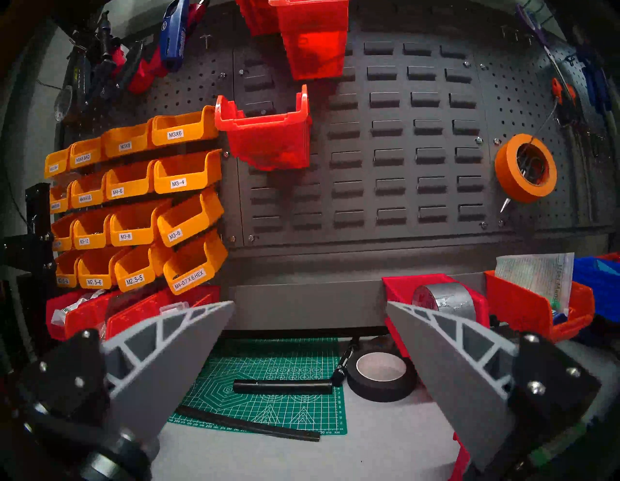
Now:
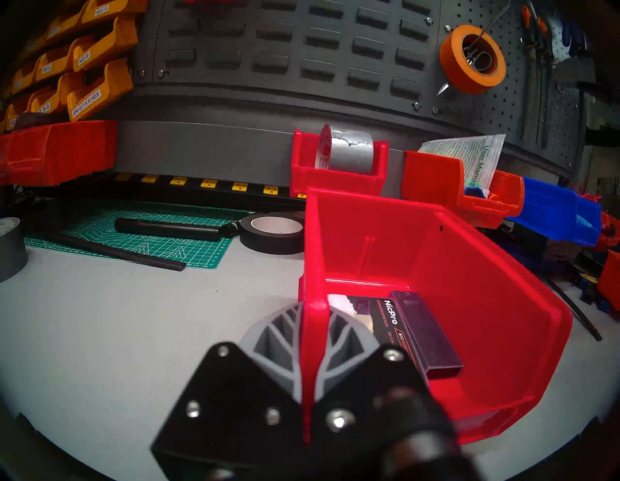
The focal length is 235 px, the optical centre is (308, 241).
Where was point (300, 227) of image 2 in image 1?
[404, 367]
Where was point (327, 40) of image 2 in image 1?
[394, 189]
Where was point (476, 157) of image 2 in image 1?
[553, 277]
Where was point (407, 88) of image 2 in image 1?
[473, 213]
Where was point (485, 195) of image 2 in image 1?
[567, 314]
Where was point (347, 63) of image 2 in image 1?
[416, 205]
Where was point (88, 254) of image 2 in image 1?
[222, 428]
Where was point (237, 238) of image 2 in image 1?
[346, 384]
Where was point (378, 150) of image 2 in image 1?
[478, 304]
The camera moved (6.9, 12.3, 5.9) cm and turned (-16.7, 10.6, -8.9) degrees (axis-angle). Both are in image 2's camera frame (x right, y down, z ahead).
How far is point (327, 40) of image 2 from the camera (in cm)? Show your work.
Same point in image 1: (394, 189)
Lens distortion: too large to triangulate
Depth by eye ≈ 32.3 cm
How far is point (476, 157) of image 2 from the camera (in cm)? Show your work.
Same point in image 1: (553, 277)
Lens distortion: too large to triangulate
Depth by eye ≈ 28.6 cm
